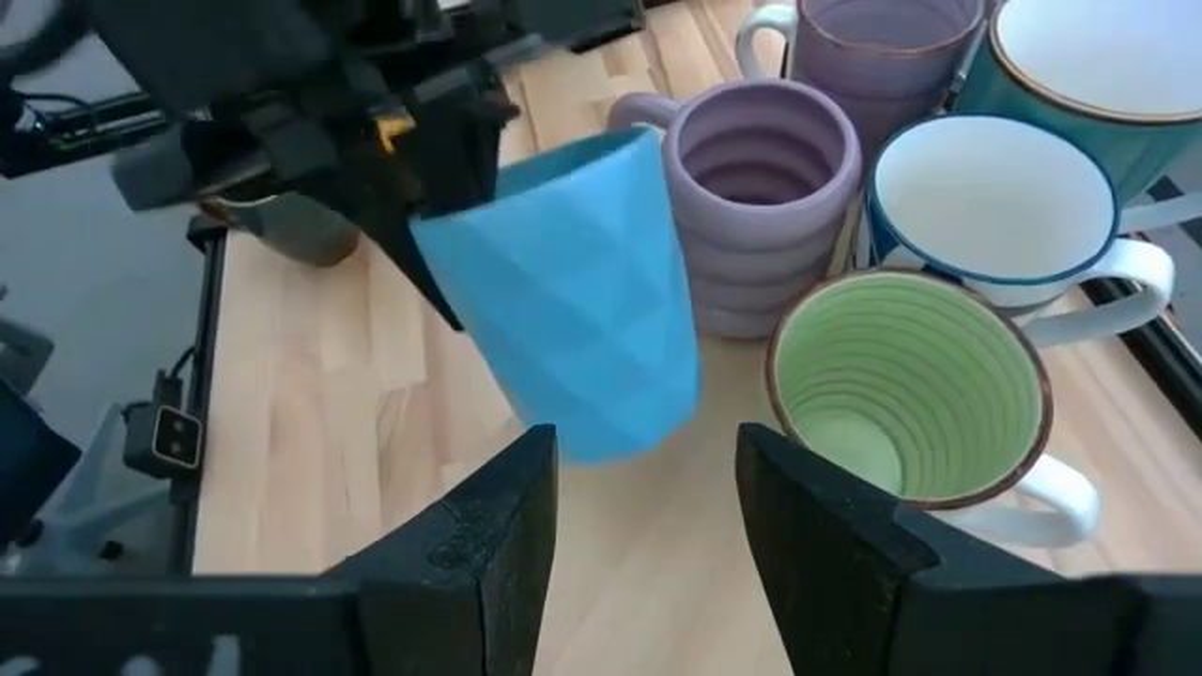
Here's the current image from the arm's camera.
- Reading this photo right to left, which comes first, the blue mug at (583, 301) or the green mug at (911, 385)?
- the green mug
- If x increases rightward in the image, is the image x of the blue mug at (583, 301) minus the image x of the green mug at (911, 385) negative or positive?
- negative
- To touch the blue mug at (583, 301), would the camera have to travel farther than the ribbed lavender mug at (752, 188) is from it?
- no
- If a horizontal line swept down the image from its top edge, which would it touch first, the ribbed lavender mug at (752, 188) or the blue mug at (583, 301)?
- the ribbed lavender mug
